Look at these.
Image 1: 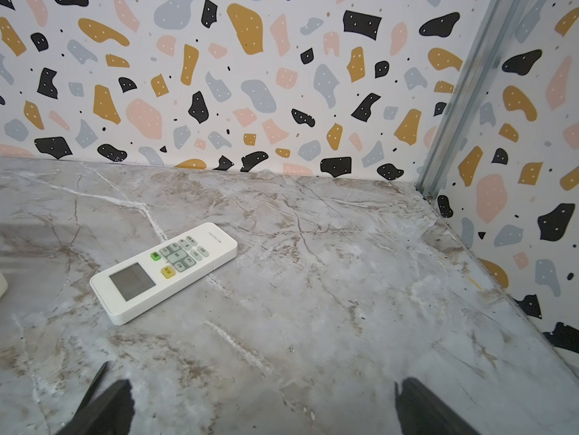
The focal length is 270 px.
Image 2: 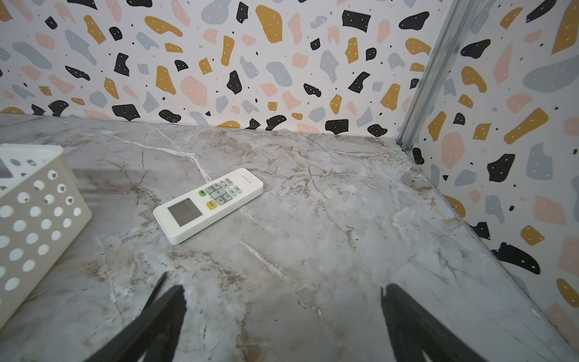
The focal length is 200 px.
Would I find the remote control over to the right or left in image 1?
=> Left.
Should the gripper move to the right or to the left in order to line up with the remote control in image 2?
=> Left.
